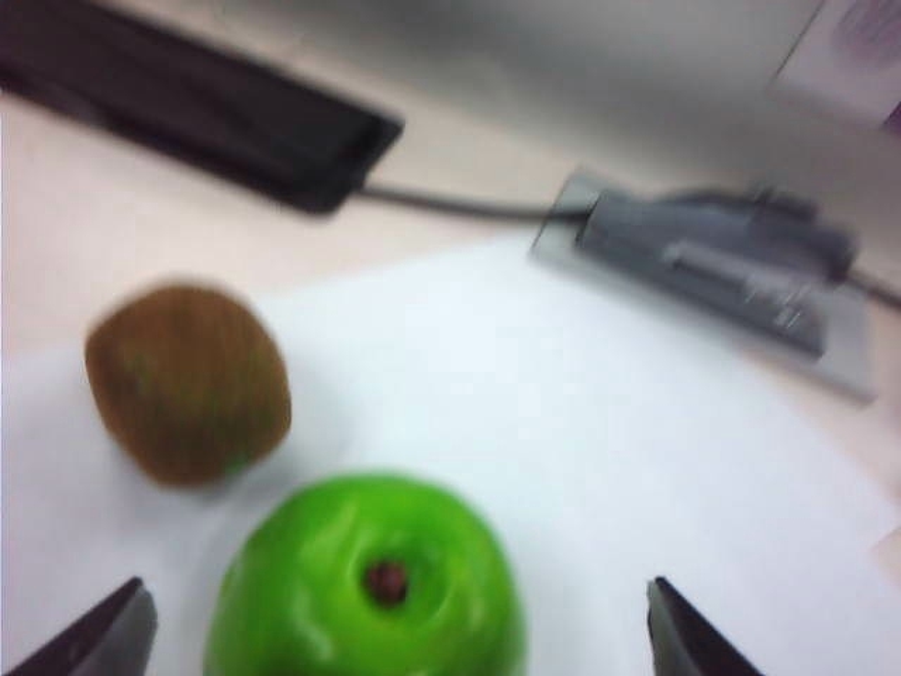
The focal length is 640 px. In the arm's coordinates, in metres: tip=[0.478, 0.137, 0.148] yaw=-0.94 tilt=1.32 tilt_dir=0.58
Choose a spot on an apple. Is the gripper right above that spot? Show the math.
Apple: pixel (368, 585)
Where the gripper would land: (365, 670)
Error right in the picture ≈ -0.002 m
Error up in the picture ≈ 0.016 m
Picture right, in the arm's axes = (cos(yaw), sin(yaw)) = (cos(-0.94), sin(-0.94)) = (0.590, -0.808)
Picture up, in the arm's axes = (-sin(yaw), cos(yaw)) = (0.808, 0.590)
Move = error right * picture right + error up * picture up = -0.002 * (0.590, -0.808) + 0.016 * (0.808, 0.590) = (0.012, 0.011) m
Target = tip + move = (0.478, 0.137) + (0.012, 0.011) = (0.490, 0.148) m
Distance to move = sqrt(0.012^2 + 0.011^2) = 0.016 m
Lined up (within 0.02 m)? 0.016 < 0.02, so yes
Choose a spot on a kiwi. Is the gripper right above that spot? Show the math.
Kiwi: pixel (186, 379)
Where the gripper would land: (365, 670)
Error right in the picture ≈ -0.060 m
Error up in the picture ≈ 0.079 m
Picture right, in the arm's axes = (cos(yaw), sin(yaw)) = (cos(-0.94), sin(-0.94)) = (0.590, -0.808)
Picture up, in the arm's axes = (-sin(yaw), cos(yaw)) = (0.808, 0.590)
Move = error right * picture right + error up * picture up = -0.060 * (0.590, -0.808) + 0.079 * (0.808, 0.590) = (0.028, 0.095) m
Target = tip + move = (0.478, 0.137) + (0.028, 0.095) = (0.506, 0.232) m
Distance to move = sqrt(0.028^2 + 0.095^2) = 0.099 m
Lined up (within 0.02 m)? 0.099 >= 0.02, so no
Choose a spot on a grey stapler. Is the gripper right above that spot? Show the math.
Grey stapler: pixel (731, 266)
Where the gripper would land: (365, 670)
Error right in the picture ≈ 0.162 m
Error up in the picture ≈ 0.211 m
Picture right, in the arm's axes = (cos(yaw), sin(yaw)) = (cos(-0.94), sin(-0.94)) = (0.590, -0.808)
Picture up, in the arm's axes = (-sin(yaw), cos(yaw)) = (0.808, 0.590)
Move = error right * picture right + error up * picture up = 0.162 * (0.590, -0.808) + 0.211 * (0.808, 0.590) = (0.266, -0.006) m
Target = tip + move = (0.478, 0.137) + (0.266, -0.006) = (0.744, 0.131) m
Distance to move = sqrt(0.266^2 + (-0.006)^2) = 0.266 m
Lined up (within 0.02 m)? 0.266 >= 0.02, so no
